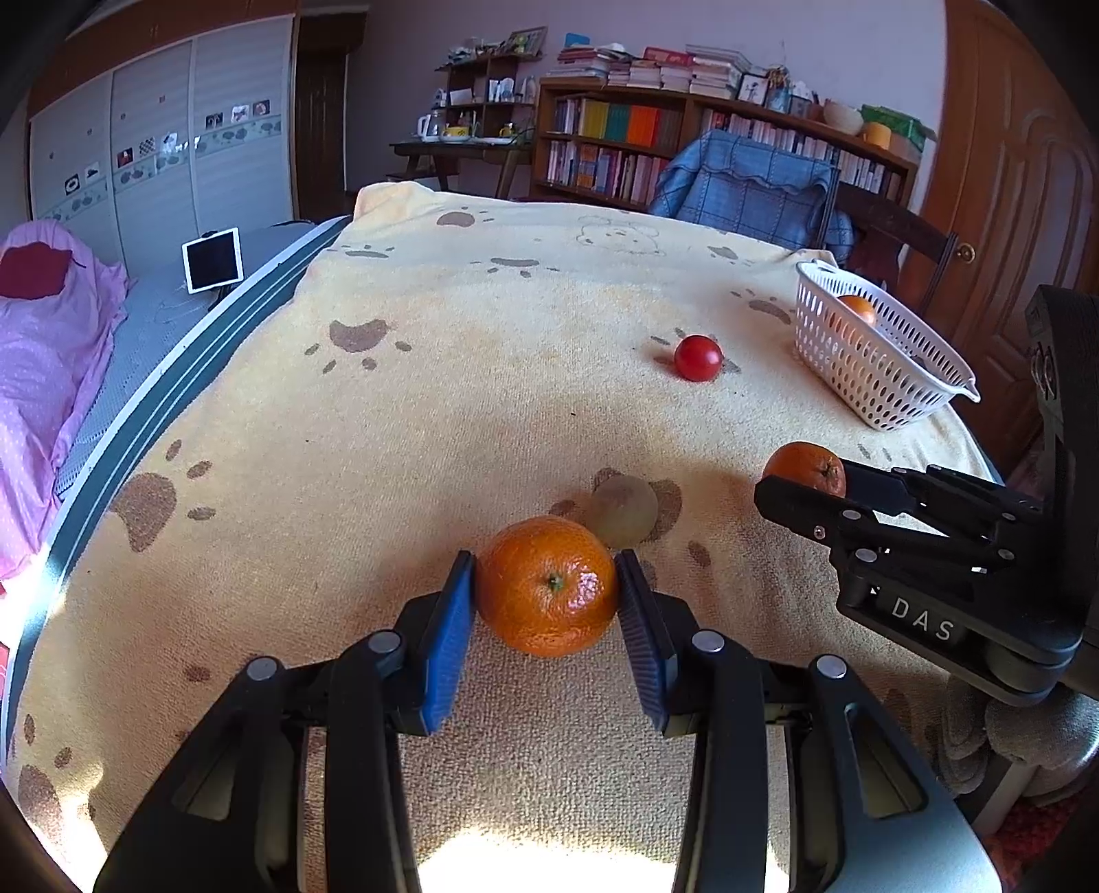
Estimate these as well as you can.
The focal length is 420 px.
Query: Which way should the wrist camera pan, left or right, to push the white basket seen at x=894, y=370 out of the image soonest?
[A] left
[B] right
Result: A
Query: If the white basket seen at x=894, y=370 gets towed away from the middle of the image, which side goes last, left or right?
[A] left
[B] right
Result: A
